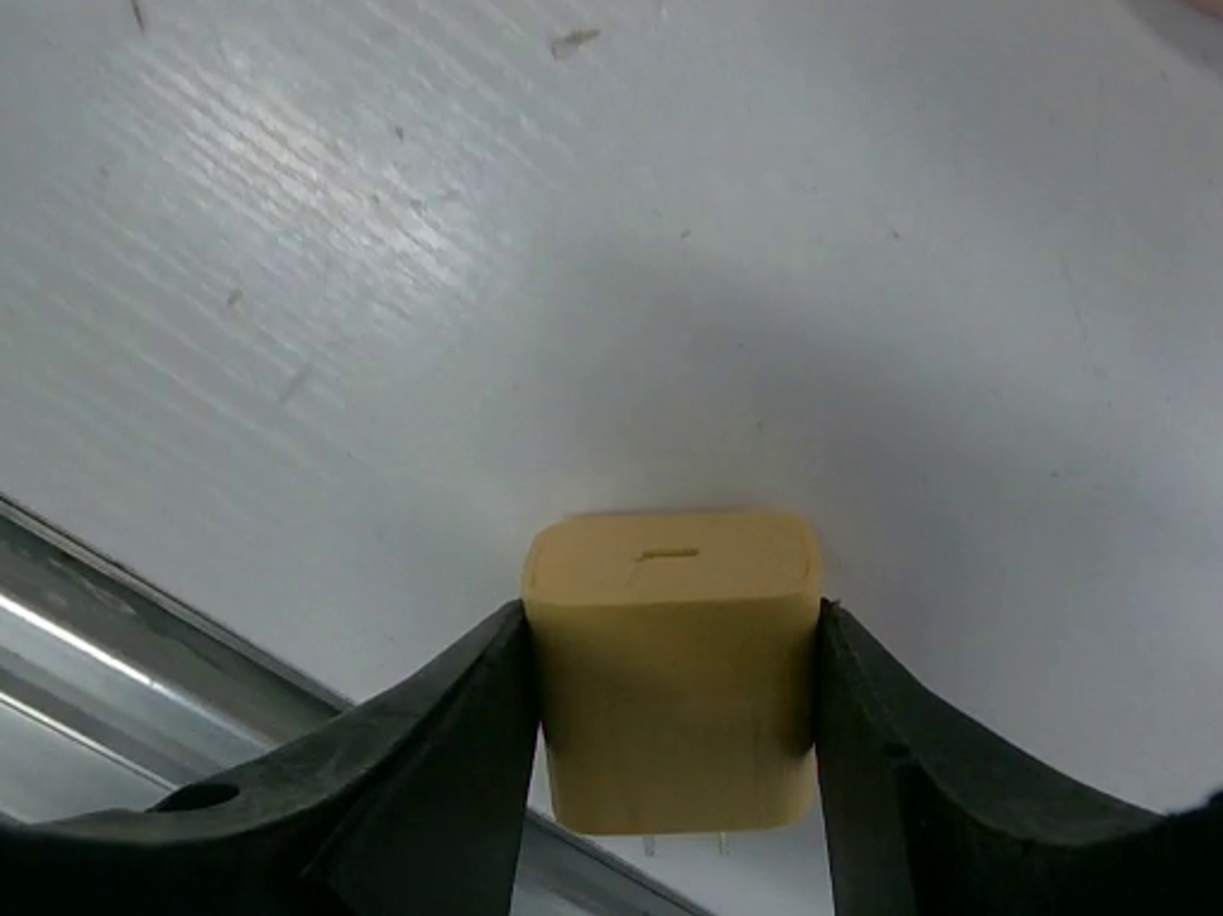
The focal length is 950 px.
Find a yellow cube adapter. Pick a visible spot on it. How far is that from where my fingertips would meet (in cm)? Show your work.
Where the fingertips would meet: at (676, 628), depth: about 14.9 cm
Yellow cube adapter: at (672, 617), depth: about 12.9 cm
Forward = object depth - fingertip depth = 12.9 - 14.9 = -2.0 cm
Right of the fingertips: about 0.0 cm
Down from the fingertips: about -0.4 cm
Distance = sqrt(forward^2 + right^2 + down^2) = sqrt((-2.0)^2 + 0.0^2 + (-0.4)^2) = 2.0 cm
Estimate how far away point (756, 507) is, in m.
0.154
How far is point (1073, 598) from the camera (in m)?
0.161
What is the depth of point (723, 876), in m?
0.181
